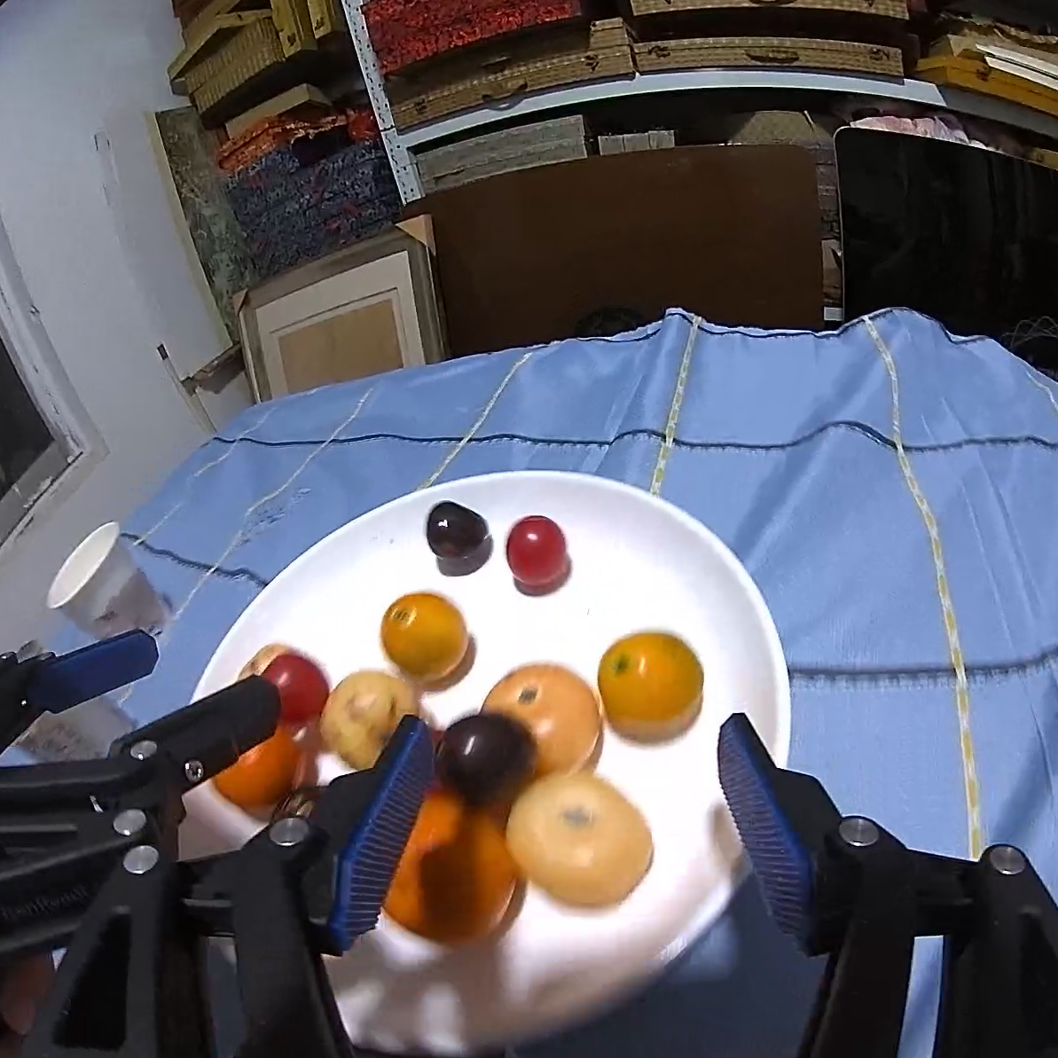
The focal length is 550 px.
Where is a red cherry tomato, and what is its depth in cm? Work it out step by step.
Position in the image: (536, 551)
Edges: (537, 515), (537, 588)
Size in the image = 588 - 515 = 73 px
True size ~ 3.3 cm
Distance from the camera = focal length * true size / size in the image = 550 * 3.3 / 73 = 24.9 cm
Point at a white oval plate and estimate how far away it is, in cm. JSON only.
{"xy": [650, 567], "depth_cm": 23.7}
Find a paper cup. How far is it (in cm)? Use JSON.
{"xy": [132, 602], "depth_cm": 26.9}
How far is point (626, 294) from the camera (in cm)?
103.3
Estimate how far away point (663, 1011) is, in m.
0.13
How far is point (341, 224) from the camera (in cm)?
109.4
